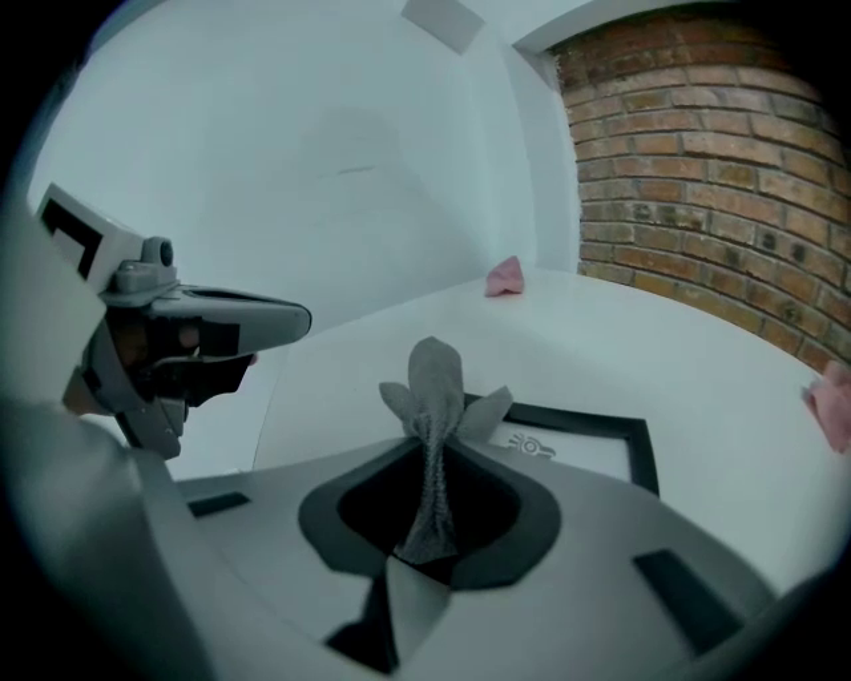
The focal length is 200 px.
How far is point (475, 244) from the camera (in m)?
0.542
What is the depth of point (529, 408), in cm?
12.7
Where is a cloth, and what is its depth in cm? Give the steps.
Pixel: (507, 277)
Opposite edges: (487, 278), (522, 274)
Apparent size = √((522 - 487)² + (278 - 274)²) = 35 px
Actual size ≈ 6.8 cm
Distance from the camera = focal length × actual size / apparent size = 200 × 6.8 / 35 = 38.9 cm
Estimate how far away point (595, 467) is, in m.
0.081
